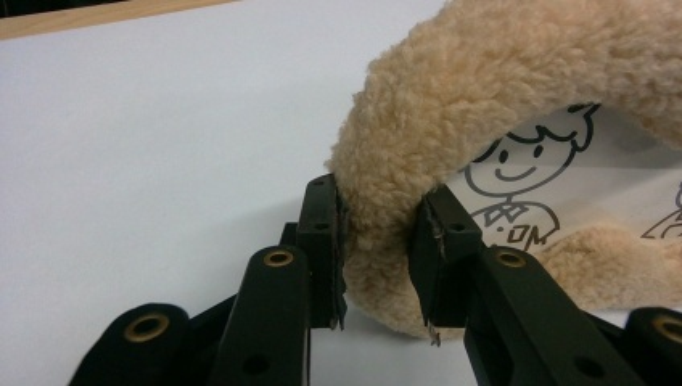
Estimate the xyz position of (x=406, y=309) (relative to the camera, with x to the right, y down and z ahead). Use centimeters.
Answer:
(2.1, 3.7, 11.2)

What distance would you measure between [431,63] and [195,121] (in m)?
0.188

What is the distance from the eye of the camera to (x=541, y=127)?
10.5 centimetres

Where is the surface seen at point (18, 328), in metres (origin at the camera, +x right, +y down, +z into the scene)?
(-0.133, 0.056, 0.143)

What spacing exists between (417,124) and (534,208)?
72 millimetres

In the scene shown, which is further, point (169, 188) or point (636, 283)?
point (169, 188)

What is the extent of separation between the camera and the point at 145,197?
0.619 ft

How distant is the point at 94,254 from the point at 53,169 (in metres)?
0.072

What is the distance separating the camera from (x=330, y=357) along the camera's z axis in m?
0.140

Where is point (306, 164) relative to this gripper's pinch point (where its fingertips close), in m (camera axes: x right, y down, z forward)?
(-0.030, -0.024, 0.093)

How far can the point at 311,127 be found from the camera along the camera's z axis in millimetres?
228

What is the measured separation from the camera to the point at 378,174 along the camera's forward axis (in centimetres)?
9.0

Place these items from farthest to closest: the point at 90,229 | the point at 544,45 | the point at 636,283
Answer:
the point at 90,229 → the point at 636,283 → the point at 544,45

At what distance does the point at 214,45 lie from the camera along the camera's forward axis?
0.290m

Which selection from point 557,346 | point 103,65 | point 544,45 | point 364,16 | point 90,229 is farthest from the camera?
point 364,16

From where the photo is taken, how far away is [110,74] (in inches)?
10.20

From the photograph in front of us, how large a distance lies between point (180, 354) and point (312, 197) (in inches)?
1.86

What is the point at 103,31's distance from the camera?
0.984ft

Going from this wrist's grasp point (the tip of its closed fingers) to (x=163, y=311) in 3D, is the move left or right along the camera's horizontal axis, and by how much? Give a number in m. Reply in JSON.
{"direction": "left", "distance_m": 0.041}

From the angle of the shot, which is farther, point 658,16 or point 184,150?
point 184,150

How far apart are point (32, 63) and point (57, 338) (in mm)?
234

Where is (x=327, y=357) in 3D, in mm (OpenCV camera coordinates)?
(-6, 66, 140)

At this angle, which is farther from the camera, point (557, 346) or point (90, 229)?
point (90, 229)

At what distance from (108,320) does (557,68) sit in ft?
0.599

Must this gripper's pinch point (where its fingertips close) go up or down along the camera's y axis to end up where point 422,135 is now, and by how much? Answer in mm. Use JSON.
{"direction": "up", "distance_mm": 22}

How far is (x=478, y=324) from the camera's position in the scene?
0.074m

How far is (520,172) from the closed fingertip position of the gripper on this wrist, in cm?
5.2
